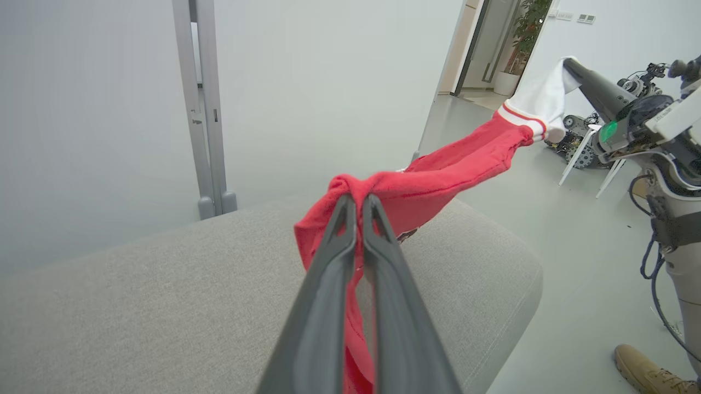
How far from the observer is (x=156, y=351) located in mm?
314

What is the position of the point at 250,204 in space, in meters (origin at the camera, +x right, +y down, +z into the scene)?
(-0.339, 0.055, 0.909)

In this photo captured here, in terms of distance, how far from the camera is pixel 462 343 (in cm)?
41.6

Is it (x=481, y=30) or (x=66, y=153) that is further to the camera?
(x=481, y=30)

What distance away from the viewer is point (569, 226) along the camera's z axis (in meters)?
1.492

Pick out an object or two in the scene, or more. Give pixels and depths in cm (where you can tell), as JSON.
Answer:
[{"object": "tan shoe", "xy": [643, 369]}, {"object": "doorway", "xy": [482, 44], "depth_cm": 439.3}, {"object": "glossy pale floor", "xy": [575, 247], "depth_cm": 132.7}, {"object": "potted plant", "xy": [528, 28], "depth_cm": 426.4}]

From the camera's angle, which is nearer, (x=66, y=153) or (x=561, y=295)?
(x=66, y=153)

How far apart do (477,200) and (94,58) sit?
67.09 inches

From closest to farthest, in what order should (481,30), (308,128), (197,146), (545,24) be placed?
(197,146), (308,128), (545,24), (481,30)

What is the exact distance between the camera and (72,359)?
28.9 cm

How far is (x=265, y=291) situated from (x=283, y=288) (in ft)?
0.087

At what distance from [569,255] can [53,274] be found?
1.759m

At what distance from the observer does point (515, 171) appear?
2079 millimetres

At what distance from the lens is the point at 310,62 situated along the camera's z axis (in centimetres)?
80.3

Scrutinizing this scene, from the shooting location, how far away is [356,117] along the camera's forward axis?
1.032 meters

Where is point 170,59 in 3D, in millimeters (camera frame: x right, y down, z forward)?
(-403, -289, 585)

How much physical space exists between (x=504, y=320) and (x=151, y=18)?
91.0 centimetres

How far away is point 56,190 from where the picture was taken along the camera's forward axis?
55.8 cm
